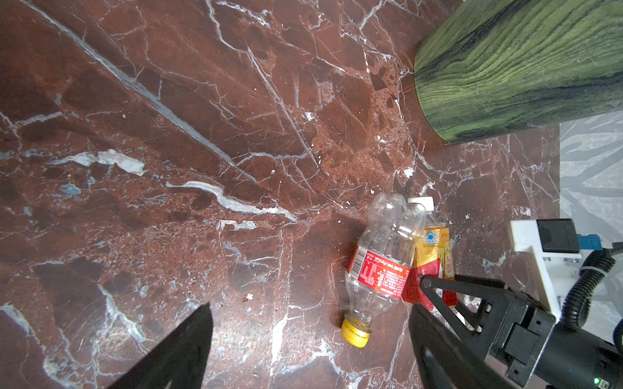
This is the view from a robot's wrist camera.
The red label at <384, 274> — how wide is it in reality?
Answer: 31 millimetres
